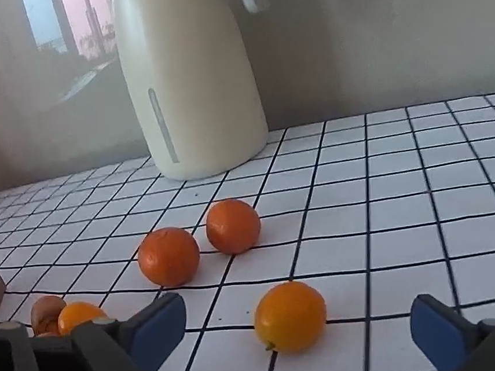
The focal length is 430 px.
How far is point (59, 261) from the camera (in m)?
0.351
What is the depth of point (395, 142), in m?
0.401
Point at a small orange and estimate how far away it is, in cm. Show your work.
Location: (233, 224)
Edge pixels: (233, 199), (233, 254)
Size in pixels = 254 - 199 = 55 px
True size: about 3.8 cm
Distance = focal length * true size / size in pixels = 430 * 3.8 / 55 = 29.7 cm
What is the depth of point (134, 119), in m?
0.565
